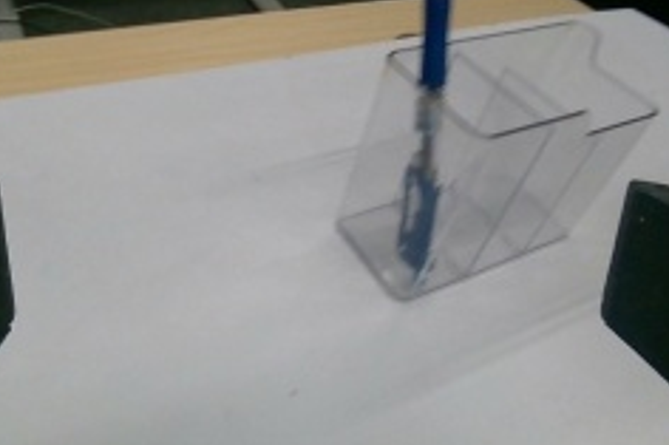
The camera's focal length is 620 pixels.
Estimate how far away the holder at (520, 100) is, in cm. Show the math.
Real span: about 14.7 cm
Edges: (345, 198), (624, 87)
Span in the image = sqrt((624 - 345)^2 + (198 - 87)^2) = 300 px
Depth = focal length * real span / span in the image = 620 * 14.7 / 300 = 30.4 cm
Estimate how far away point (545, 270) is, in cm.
32.4
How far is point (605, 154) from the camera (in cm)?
28.6
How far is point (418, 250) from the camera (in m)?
0.274
